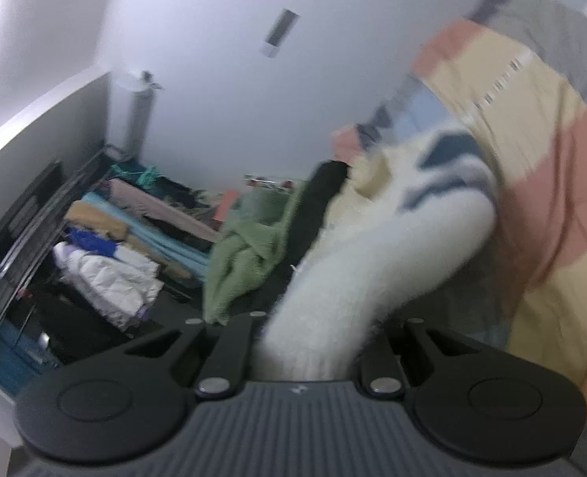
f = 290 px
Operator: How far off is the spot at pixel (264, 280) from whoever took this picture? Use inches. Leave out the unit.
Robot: 35
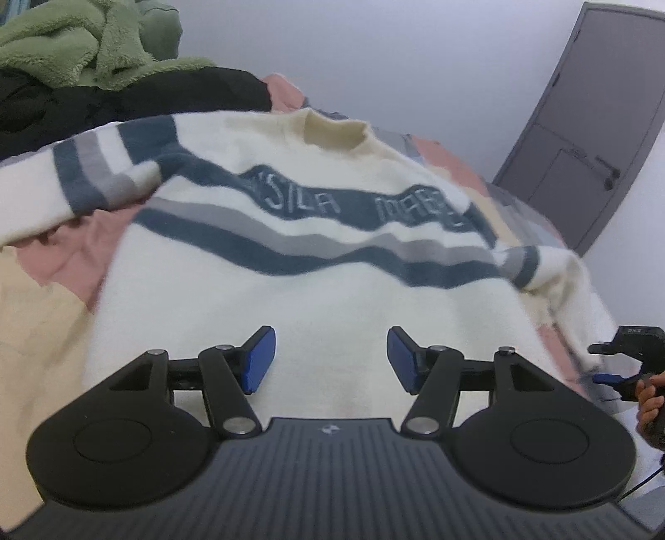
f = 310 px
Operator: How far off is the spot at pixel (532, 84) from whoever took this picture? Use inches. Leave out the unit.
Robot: 54
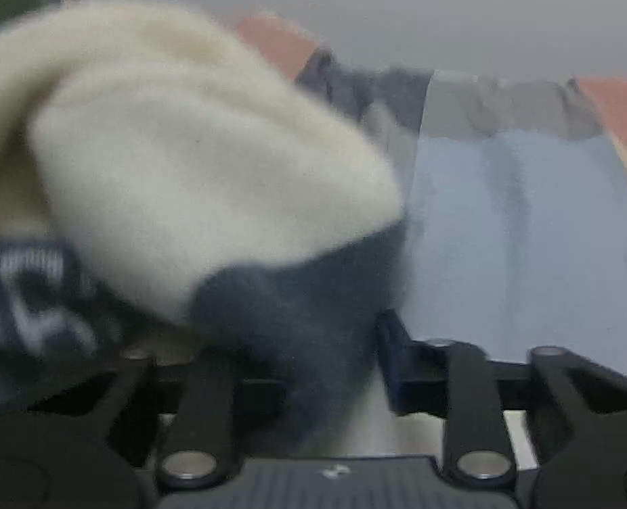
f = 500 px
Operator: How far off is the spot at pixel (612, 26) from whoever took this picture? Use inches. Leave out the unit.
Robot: 46
